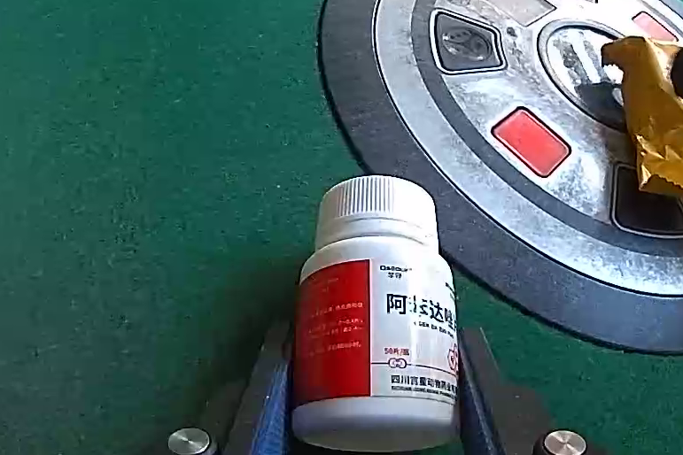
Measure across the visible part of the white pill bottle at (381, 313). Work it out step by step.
Physical size ≈ 3.2 cm
Edge pixels: (294, 312), (456, 315)
Size in pixels = √((456 - 294)² + (315 - 312)²) = 162 px
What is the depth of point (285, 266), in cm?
14.1
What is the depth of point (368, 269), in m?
0.104
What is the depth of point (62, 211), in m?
0.136
